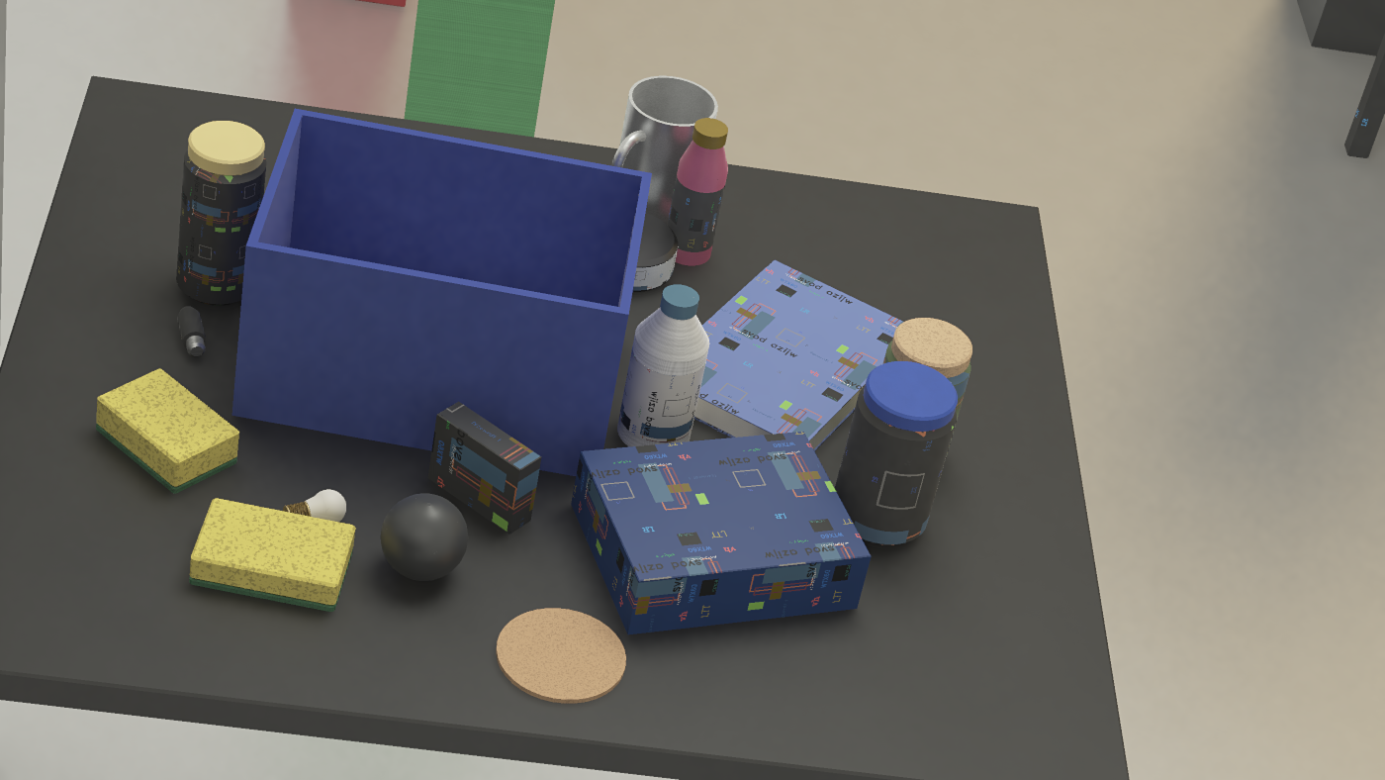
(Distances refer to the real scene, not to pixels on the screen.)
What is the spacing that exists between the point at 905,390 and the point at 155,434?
0.588 metres

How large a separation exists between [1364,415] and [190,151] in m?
2.252

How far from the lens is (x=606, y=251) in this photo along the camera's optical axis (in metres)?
2.437

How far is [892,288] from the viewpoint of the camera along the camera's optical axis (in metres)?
2.618

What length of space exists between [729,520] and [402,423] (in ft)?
0.933

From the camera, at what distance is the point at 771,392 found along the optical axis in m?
2.428

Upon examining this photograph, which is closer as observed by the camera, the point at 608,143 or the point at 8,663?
the point at 8,663

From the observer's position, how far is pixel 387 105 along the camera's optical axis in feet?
14.235

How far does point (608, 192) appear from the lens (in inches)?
94.48

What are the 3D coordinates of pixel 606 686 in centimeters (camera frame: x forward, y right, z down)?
(214.9, -6.4, 22.1)

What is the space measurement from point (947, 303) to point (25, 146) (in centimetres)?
192.1

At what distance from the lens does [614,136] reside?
4375 millimetres

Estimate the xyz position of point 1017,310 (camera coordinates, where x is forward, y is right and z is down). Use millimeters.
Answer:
(2623, 296, -72)

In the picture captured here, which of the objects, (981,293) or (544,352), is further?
(981,293)

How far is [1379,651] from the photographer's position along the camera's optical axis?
3724 mm

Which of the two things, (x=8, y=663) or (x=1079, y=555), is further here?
(x=1079, y=555)

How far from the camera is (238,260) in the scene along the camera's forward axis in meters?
2.408

